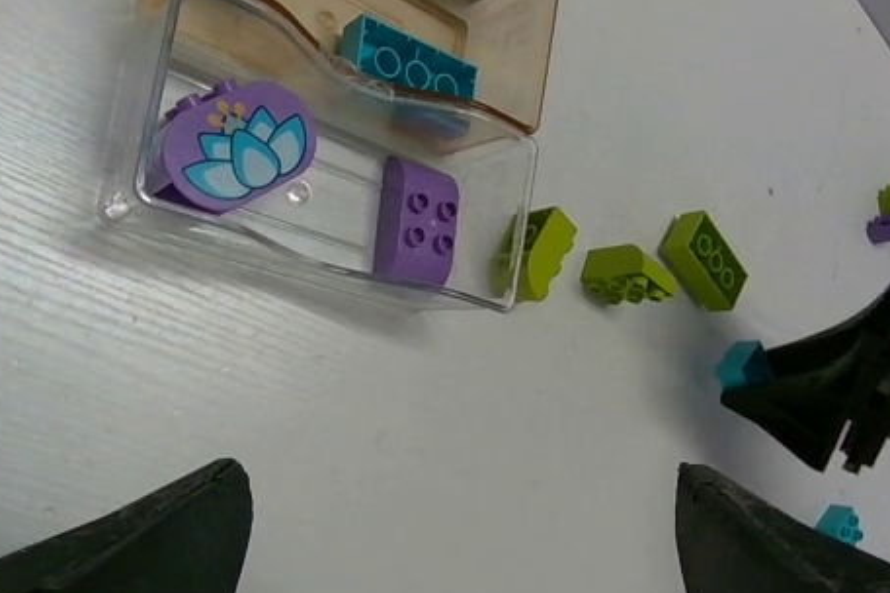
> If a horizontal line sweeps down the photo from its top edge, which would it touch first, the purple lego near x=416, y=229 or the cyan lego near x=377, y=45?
The cyan lego.
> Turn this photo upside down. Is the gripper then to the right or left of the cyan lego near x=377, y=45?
Left.
